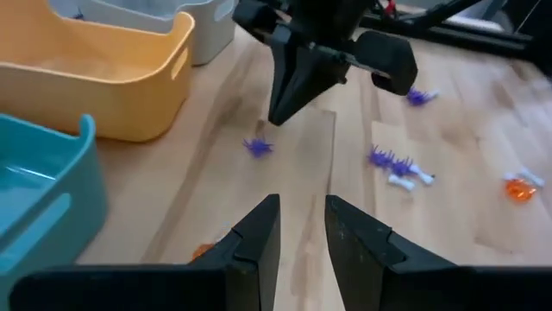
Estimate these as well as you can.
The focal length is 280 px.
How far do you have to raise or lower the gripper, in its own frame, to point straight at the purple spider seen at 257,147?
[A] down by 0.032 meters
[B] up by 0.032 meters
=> A
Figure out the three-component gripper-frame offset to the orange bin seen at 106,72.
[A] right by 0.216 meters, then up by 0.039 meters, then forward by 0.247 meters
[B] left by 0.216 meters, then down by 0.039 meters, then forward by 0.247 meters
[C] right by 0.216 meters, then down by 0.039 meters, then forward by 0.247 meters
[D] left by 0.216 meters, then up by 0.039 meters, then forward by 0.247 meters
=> D
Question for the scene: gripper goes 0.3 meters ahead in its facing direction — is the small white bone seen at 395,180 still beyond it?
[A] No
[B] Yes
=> A
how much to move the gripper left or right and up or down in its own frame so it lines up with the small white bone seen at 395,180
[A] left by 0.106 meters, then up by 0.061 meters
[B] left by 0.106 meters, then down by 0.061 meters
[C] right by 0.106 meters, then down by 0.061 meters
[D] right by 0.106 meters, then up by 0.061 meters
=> C
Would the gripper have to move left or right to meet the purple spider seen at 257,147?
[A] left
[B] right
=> A
